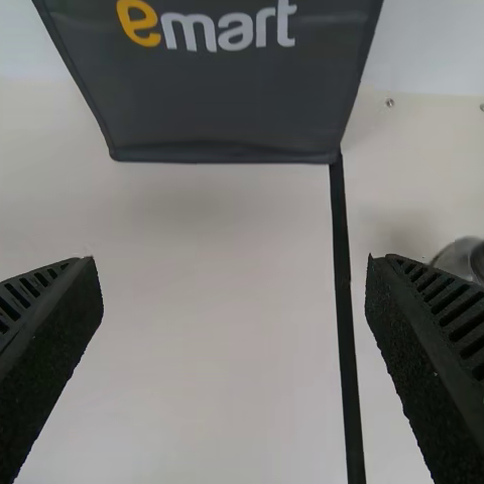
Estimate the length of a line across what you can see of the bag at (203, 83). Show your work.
Real span: about 29.0 cm
Edges: (76, 83), (359, 83)
Apparent span = 359 - 76 = 283 px
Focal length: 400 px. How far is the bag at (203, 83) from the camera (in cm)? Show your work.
Distance from the camera = focal length * real span / apparent span = 400 * 29.0 / 283 = 41.0 cm
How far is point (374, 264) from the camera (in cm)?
10.9
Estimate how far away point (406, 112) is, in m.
0.57
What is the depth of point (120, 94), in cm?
41.2
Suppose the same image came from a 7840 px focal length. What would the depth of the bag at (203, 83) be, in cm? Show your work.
Distance from the camera = focal length * real span / apparent span = 7840 * 29.0 / 283 = 803.4 cm
